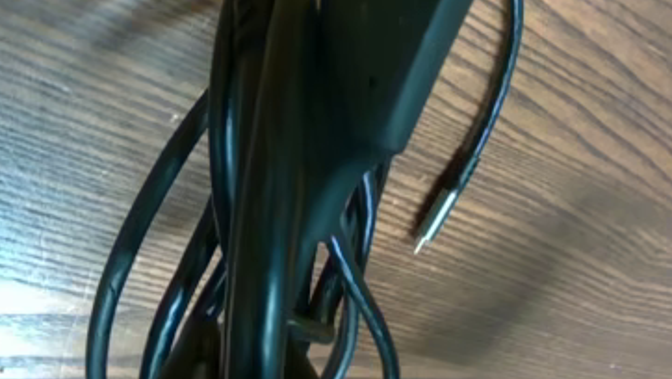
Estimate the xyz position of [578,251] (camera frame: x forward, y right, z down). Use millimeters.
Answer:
(297, 109, 28)

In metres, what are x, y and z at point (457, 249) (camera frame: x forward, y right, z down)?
(0.261, 0.049, 0.024)

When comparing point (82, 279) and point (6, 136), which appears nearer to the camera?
point (6, 136)

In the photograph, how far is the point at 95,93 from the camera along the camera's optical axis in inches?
6.48

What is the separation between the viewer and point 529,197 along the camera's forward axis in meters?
0.265

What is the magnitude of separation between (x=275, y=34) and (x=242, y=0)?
0.012 m

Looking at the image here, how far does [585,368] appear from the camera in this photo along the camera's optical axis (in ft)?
1.137

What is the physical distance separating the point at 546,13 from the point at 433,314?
13.2 centimetres

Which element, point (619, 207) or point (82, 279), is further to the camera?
point (619, 207)

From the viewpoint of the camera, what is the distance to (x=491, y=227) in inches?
10.37

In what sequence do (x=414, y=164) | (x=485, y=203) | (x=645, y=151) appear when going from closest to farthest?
(x=414, y=164) < (x=485, y=203) < (x=645, y=151)

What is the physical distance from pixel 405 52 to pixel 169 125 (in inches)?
4.24

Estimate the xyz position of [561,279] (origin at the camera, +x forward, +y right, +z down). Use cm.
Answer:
(30.1, 10.3, 4.1)

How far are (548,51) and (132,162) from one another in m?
0.156

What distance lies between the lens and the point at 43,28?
0.150 meters

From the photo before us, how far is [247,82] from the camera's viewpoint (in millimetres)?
85

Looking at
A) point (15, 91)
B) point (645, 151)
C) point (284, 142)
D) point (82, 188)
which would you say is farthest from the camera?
point (645, 151)

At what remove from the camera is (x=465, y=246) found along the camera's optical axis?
262mm

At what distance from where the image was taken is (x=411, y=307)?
10.45 inches

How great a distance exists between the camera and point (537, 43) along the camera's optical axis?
0.747 feet

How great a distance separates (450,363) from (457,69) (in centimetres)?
14.5

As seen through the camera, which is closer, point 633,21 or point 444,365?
point 633,21

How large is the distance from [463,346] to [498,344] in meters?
0.021
